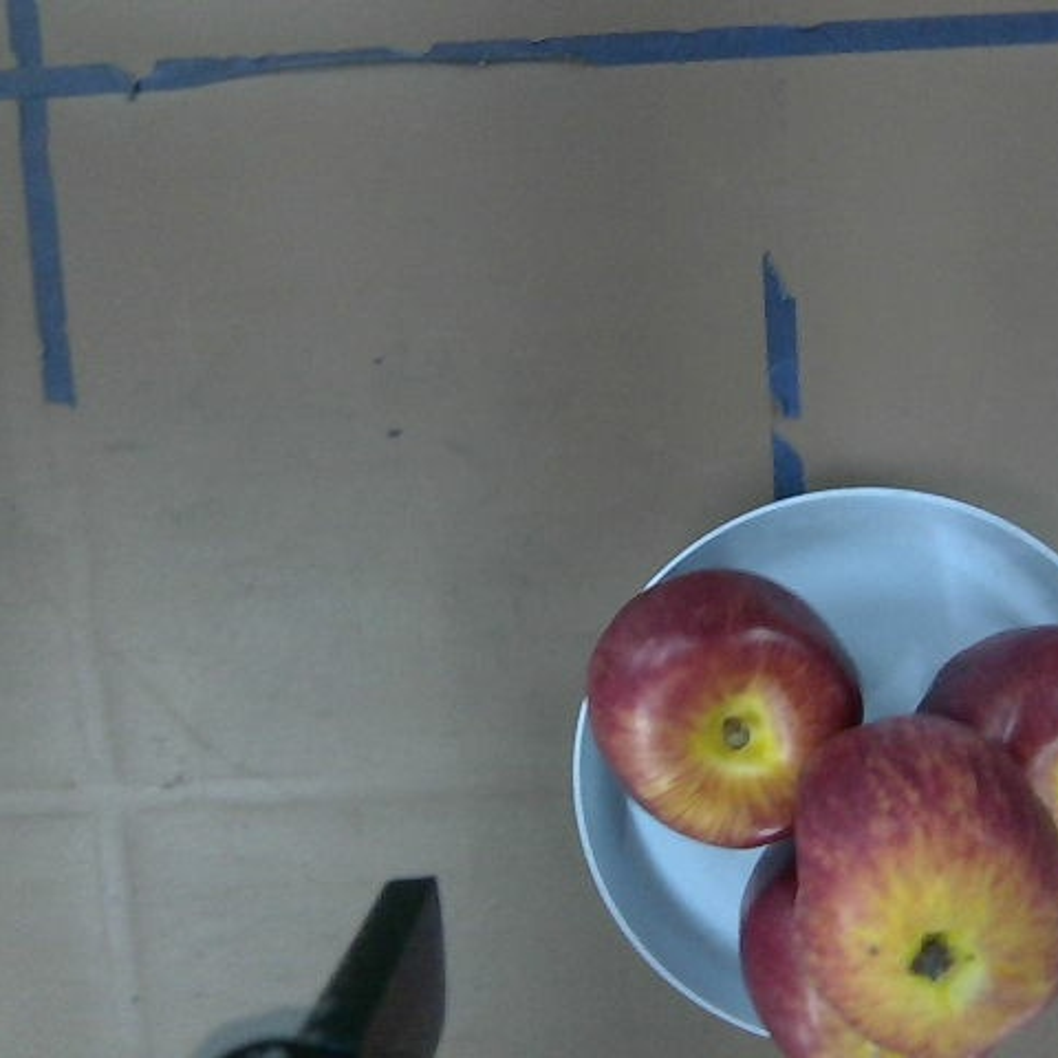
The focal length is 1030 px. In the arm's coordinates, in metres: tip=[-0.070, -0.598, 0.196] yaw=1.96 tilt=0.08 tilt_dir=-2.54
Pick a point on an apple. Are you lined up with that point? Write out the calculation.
Apple: pixel (719, 677)
Going straight down, the gripper lands at: (726, 735)
Gap right in the picture ≈ -0.001 m
Gap up in the picture ≈ 0.016 m
Picture right, in the arm's axes = (cos(yaw), sin(yaw)) = (cos(1.96), sin(1.96)) = (-0.379, 0.925)
Picture up, in the arm's axes = (-sin(yaw), cos(yaw)) = (-0.925, -0.379)
Move = gap right · picture right + gap up · picture up = -0.001 · (-0.379, 0.925) + 0.016 · (-0.925, -0.379) = (-0.014, -0.007) m
Goal = tip + move = (-0.070, -0.598) + (-0.014, -0.007) = (-0.084, -0.605) m
Length of the move = √((-0.014)² + (-0.007)²) = 0.016 m
Lined up (within 0.02 m)? 0.016 < 0.02, so yes
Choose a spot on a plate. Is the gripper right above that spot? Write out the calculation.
Plate: pixel (915, 574)
Going straight down, the gripper lands at: (726, 735)
Gap right in the picture ≈ 0.064 m
Gap up in the picture ≈ 0.037 m
Picture right, in the arm's axes = (cos(yaw), sin(yaw)) = (cos(1.96), sin(1.96)) = (-0.379, 0.925)
Picture up, in the arm's axes = (-sin(yaw), cos(yaw)) = (-0.925, -0.379)
Move = gap right · picture right + gap up · picture up = 0.064 · (-0.379, 0.925) + 0.037 · (-0.925, -0.379) = (-0.058, 0.045) m
Goal = tip + move = (-0.070, -0.598) + (-0.058, 0.045) = (-0.128, -0.553) m
Length of the move = √((-0.058)² + 0.045²) = 0.073 m
Lined up (within 0.02 m)? 0.073 ≥ 0.02, so no
